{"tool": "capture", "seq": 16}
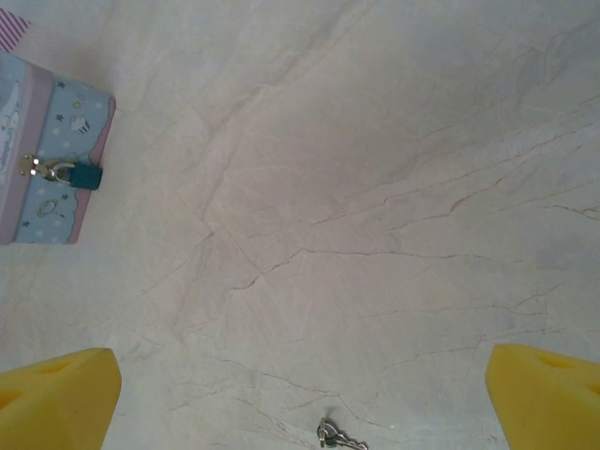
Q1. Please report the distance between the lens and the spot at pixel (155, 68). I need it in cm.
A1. ~34.3 centimetres

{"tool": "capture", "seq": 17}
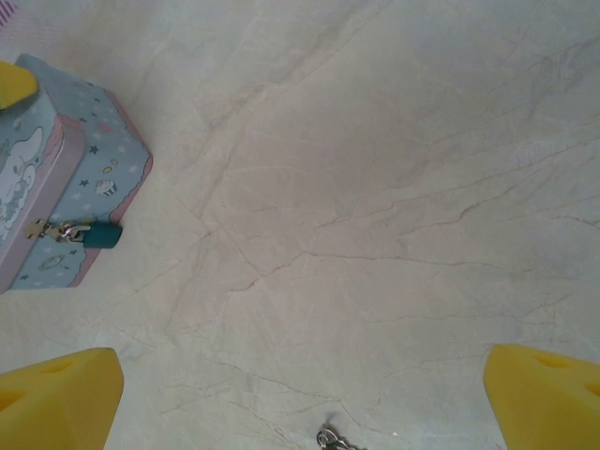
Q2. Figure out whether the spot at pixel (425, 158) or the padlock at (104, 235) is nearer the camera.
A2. The spot at pixel (425, 158)

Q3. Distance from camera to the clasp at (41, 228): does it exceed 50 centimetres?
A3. No

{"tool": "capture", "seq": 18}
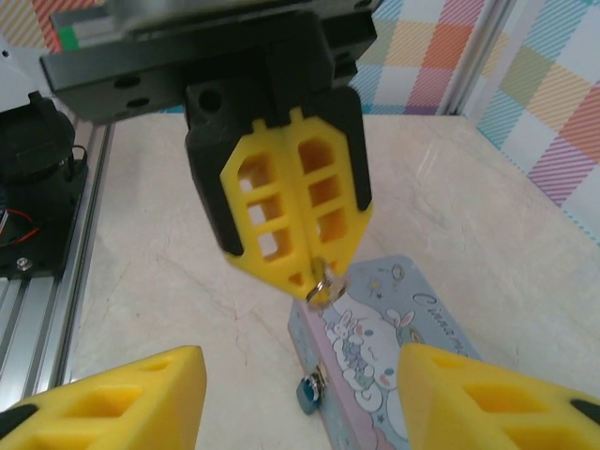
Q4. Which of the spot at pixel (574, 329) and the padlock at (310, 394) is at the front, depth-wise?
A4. The padlock at (310, 394)

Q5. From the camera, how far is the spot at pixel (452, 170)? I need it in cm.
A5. ~64.7 centimetres

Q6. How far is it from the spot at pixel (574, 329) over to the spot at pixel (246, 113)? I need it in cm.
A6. ~50.4 centimetres

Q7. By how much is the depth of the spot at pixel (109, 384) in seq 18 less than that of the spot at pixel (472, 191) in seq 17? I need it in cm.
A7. 10.5 centimetres

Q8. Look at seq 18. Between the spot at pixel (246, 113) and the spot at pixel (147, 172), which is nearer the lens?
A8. The spot at pixel (246, 113)

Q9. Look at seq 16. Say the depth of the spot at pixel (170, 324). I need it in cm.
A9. ~29.9 centimetres

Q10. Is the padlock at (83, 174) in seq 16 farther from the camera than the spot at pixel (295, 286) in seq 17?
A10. Yes

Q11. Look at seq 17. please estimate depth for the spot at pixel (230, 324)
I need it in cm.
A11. ~25.2 centimetres

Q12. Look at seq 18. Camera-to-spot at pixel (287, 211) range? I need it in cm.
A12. ~11.0 centimetres

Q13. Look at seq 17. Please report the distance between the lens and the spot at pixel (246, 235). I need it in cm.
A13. ~25.3 centimetres

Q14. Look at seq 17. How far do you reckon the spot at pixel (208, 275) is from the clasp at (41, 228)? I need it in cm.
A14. ~14.0 centimetres

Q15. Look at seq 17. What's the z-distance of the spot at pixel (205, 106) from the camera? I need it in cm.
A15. ~28.8 centimetres

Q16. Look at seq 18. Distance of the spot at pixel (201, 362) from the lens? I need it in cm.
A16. ~9.7 centimetres

